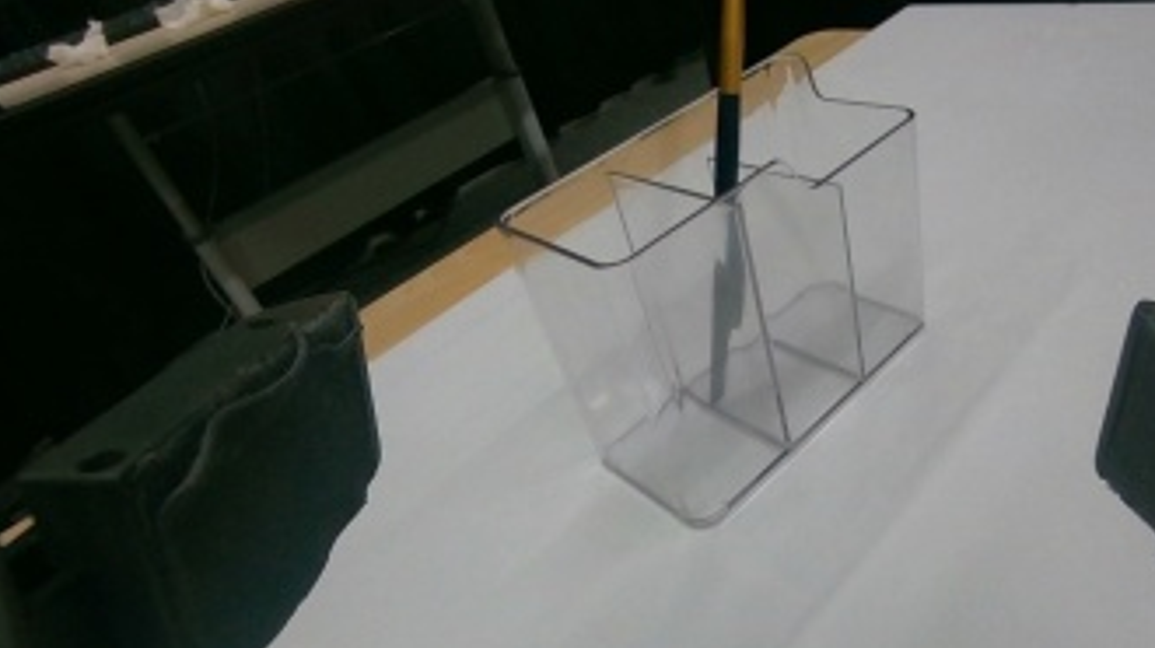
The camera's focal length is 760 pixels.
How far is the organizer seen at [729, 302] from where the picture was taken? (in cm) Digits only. 21.4
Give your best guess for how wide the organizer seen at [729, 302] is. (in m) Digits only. 0.133
